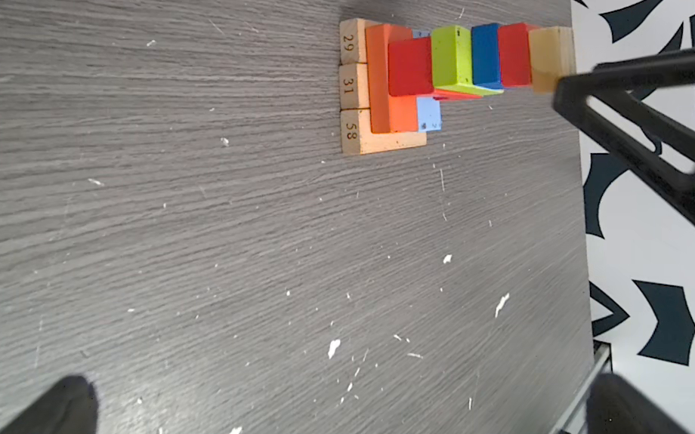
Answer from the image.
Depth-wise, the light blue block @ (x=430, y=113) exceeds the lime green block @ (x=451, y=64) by 2.5 inches.
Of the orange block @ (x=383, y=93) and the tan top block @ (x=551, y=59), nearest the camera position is the tan top block.
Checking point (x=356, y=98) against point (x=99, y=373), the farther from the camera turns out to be point (x=356, y=98).
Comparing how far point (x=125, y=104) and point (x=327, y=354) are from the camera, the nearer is point (x=125, y=104).
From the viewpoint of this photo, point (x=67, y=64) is 6.9 inches away.
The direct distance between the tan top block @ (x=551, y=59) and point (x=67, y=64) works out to 8.4 inches.
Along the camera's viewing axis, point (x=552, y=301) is 23.3 inches out.
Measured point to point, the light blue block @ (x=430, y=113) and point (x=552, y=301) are 14.0 inches apart.
